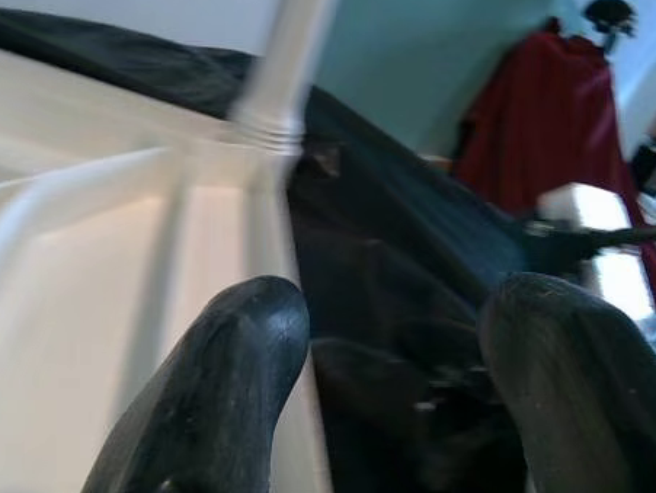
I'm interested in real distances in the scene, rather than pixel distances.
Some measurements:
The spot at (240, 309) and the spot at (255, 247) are 0.234m apart.
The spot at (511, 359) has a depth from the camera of 0.087m.
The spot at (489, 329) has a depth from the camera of 0.099m.
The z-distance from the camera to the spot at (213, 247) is 0.304m.
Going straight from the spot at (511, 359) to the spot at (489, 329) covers 0.012m.
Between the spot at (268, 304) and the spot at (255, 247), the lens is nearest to the spot at (268, 304).
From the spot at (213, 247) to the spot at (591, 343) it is 0.253m.
